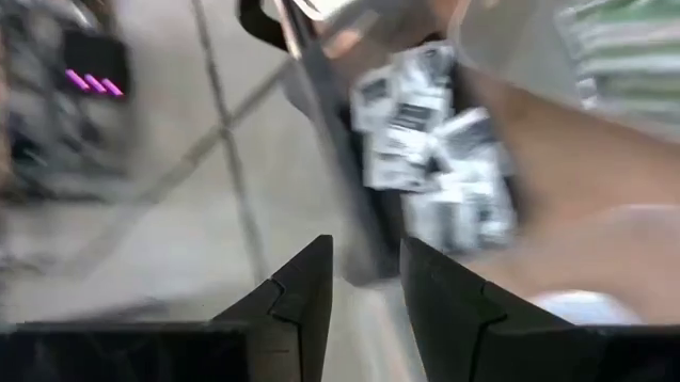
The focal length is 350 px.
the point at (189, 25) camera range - 2.31 m.
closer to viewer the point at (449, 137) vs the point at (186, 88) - The point at (449, 137).
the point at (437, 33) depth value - 0.30 m.
